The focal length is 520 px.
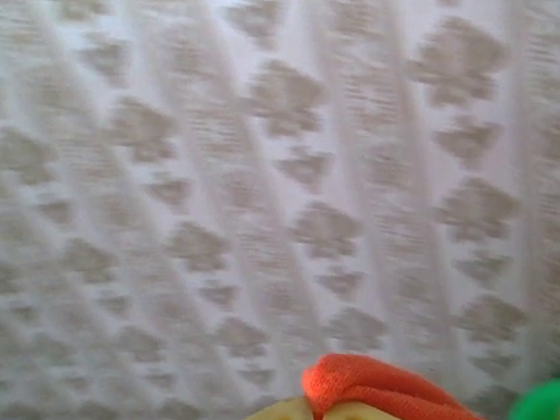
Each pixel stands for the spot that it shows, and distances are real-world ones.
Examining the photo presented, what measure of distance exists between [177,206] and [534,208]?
0.333 metres

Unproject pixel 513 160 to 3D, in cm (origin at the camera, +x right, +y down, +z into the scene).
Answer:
(19.2, -4.1, 41.5)

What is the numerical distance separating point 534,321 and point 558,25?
0.941 ft

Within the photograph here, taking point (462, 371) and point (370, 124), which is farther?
point (462, 371)

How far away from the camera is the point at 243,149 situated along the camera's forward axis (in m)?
0.469

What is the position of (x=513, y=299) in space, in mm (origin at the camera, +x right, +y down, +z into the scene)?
(229, 87, 489)

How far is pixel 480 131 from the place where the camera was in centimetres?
40.8

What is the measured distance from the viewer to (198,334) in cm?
62.1

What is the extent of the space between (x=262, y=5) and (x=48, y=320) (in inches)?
19.45

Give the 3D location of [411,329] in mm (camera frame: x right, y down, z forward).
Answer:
(140, 128, 540)

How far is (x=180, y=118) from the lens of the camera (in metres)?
0.466

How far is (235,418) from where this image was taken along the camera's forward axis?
0.696 meters

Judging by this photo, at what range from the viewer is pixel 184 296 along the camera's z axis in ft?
1.937

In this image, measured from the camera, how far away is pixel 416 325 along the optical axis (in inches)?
21.08

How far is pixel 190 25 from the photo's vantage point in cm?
41.7

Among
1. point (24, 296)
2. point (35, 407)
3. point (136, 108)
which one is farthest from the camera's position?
point (35, 407)

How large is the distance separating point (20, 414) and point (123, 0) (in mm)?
691

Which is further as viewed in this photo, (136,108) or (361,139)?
(136,108)

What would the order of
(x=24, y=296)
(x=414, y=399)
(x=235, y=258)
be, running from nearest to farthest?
(x=414, y=399) → (x=235, y=258) → (x=24, y=296)

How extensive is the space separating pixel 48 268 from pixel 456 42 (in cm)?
50.6

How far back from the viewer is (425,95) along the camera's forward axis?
403mm

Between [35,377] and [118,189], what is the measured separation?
394mm

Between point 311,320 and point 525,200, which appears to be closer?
point 525,200
